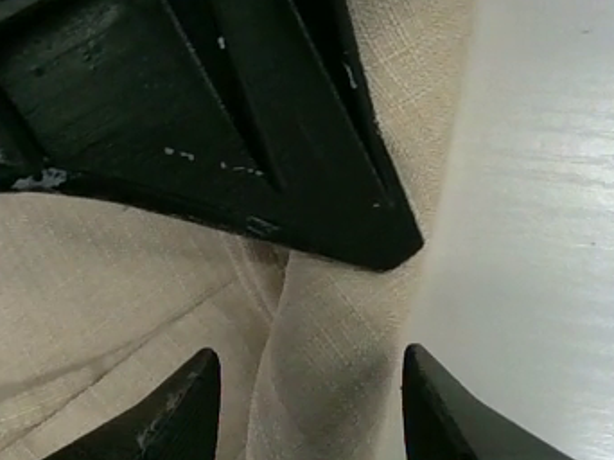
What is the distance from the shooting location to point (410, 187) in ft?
0.56

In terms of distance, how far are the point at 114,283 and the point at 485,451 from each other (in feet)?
0.43

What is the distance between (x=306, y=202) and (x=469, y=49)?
6.4 centimetres

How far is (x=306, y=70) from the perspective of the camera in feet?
0.42

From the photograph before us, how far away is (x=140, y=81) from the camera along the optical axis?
0.374ft

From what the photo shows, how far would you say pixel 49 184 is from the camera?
10.7cm

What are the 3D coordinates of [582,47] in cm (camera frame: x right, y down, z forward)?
(6.3, -4.1, 16.2)

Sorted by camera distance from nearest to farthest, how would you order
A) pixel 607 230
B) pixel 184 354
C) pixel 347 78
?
pixel 347 78 < pixel 607 230 < pixel 184 354

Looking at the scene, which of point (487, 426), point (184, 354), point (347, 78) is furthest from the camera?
point (184, 354)

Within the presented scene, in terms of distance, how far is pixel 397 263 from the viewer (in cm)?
15.2

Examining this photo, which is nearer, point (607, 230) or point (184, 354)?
point (607, 230)

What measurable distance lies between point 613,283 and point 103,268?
0.436 ft

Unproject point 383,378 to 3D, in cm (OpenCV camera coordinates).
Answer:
(1.8, 3.6, 16.8)

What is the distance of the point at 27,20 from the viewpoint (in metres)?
0.10

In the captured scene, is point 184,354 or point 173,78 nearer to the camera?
point 173,78

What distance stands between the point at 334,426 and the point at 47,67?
104 millimetres

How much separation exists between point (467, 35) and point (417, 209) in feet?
0.14

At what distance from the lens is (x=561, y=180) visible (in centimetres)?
16.2

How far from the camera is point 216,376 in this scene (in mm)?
147

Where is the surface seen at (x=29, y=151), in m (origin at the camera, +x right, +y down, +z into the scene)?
(-0.041, -0.011, 0.105)

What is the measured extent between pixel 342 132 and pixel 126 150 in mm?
42

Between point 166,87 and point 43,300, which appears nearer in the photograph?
point 166,87

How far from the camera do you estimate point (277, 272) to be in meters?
0.18
